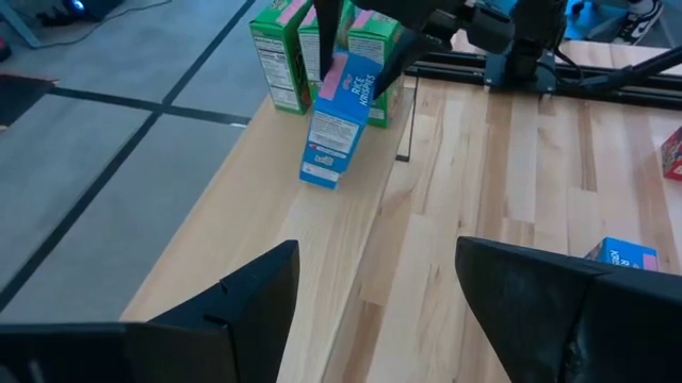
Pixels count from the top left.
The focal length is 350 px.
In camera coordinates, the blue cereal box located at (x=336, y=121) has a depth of 28.1cm.
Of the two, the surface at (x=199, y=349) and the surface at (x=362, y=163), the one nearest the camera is the surface at (x=199, y=349).
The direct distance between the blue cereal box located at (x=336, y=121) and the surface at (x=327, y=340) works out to 18.3cm.
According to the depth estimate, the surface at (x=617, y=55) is 70.1cm from the camera.
